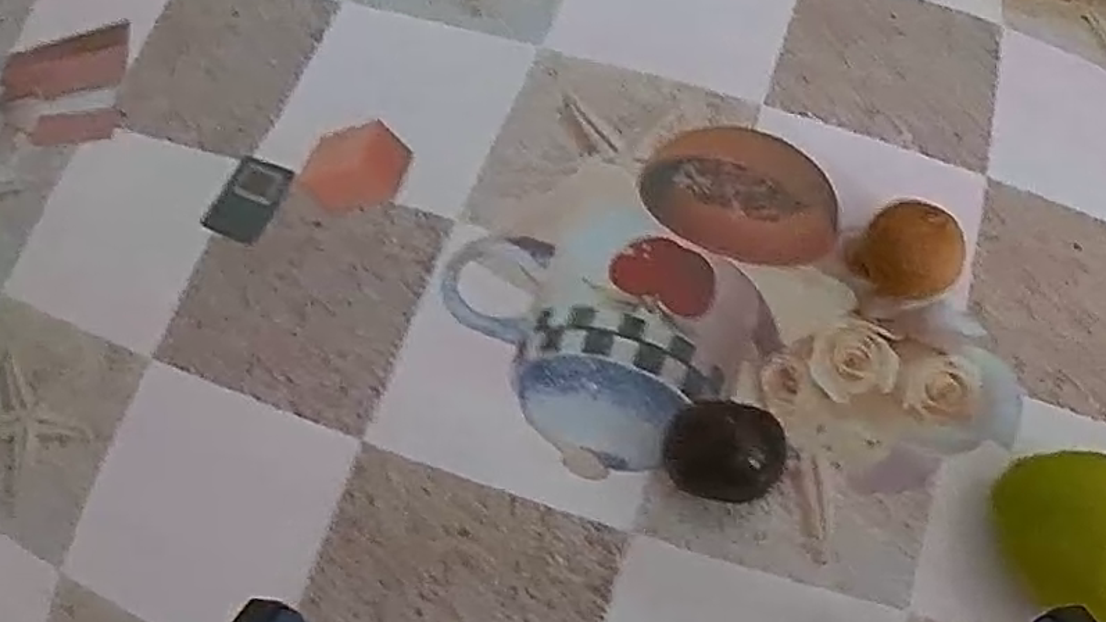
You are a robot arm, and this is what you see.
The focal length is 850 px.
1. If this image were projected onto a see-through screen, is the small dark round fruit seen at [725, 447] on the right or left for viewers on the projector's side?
right
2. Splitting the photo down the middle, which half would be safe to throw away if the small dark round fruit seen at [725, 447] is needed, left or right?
left
